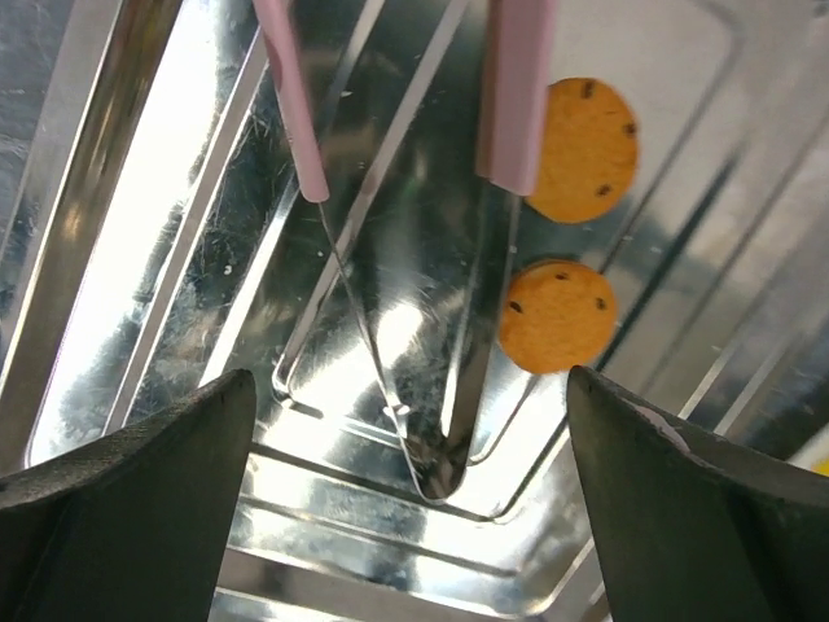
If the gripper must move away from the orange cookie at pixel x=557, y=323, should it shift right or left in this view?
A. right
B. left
B. left
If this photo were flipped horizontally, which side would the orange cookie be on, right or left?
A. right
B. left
B. left
